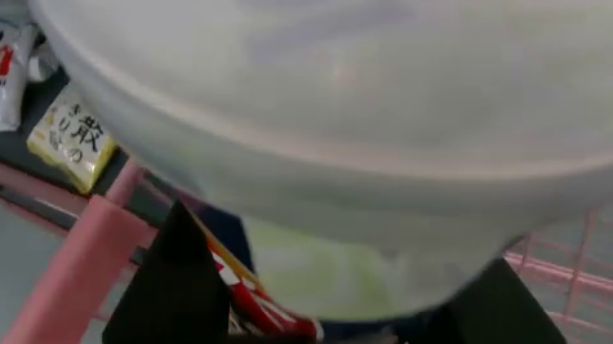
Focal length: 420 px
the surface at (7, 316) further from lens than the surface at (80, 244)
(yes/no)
yes

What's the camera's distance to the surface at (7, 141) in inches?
20.0 inches

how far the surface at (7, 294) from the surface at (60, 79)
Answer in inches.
30.5 inches

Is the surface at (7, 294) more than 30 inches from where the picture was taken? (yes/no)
yes

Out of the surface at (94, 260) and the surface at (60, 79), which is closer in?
the surface at (94, 260)

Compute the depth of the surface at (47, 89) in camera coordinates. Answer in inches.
21.0 inches

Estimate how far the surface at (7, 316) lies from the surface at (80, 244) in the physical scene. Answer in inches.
44.0 inches

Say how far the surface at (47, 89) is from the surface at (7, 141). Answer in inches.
3.3 inches

